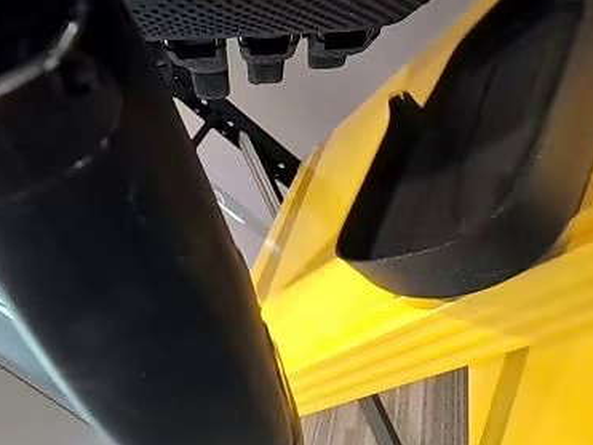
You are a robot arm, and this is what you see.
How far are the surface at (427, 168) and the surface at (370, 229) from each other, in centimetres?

I get 6.4 centimetres.

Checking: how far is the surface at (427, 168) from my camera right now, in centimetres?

It's about 37.4 centimetres away.

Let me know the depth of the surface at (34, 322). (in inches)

2.3 inches.

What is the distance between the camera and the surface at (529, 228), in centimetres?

Its depth is about 24.3 centimetres.

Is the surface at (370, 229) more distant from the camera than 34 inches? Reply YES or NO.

NO.

